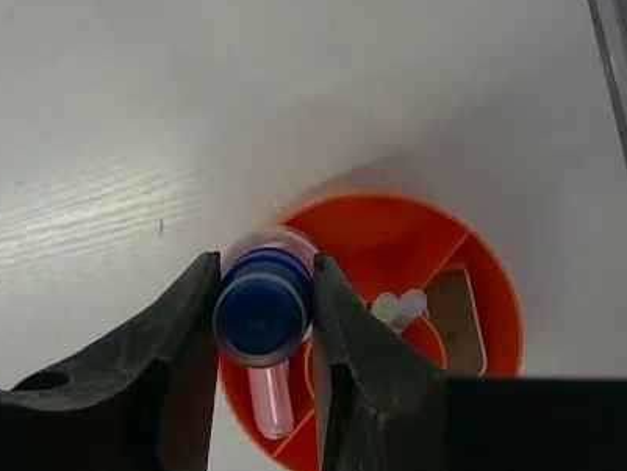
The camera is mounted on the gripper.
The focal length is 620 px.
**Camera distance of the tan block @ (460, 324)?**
33.6 cm

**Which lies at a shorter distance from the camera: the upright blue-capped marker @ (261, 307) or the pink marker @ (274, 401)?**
the upright blue-capped marker

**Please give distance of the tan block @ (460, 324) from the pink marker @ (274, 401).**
10.7 cm

